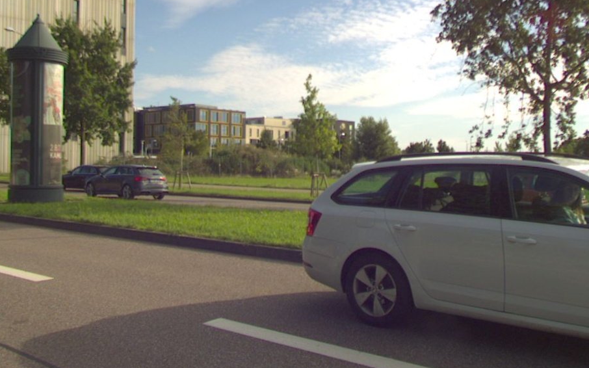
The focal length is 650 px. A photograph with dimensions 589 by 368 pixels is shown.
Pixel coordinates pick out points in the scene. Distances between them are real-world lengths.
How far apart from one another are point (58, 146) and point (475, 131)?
1472 centimetres

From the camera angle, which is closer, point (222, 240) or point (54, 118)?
point (222, 240)

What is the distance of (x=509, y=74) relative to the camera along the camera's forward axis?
74.1ft

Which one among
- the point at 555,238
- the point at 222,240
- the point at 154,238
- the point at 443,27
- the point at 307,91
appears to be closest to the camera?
the point at 555,238

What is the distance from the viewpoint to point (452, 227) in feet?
16.9

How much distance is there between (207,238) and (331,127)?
1854cm

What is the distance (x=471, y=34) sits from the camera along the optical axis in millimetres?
24403

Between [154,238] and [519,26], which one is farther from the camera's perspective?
[519,26]

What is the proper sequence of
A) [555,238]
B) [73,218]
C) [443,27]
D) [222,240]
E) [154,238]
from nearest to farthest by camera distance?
[555,238], [222,240], [154,238], [73,218], [443,27]

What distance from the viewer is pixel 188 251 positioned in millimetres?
10424

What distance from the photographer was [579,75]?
22.7 meters

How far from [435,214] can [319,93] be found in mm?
23154

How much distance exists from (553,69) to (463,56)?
445cm

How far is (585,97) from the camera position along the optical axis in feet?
75.2

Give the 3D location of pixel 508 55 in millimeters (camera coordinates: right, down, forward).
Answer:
(7492, -4384, 22704)

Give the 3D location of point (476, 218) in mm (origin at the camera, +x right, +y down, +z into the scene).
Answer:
(1400, 254, 5047)

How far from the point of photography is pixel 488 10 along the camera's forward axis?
2161cm

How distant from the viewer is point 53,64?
18.3 metres

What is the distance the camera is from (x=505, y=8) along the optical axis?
2116 cm

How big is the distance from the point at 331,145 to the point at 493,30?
8027 millimetres

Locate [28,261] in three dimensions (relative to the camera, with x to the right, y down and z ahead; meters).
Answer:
(-3.93, 1.10, 9.53)

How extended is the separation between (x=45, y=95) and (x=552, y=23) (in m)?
16.3

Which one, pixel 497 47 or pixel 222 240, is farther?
pixel 497 47
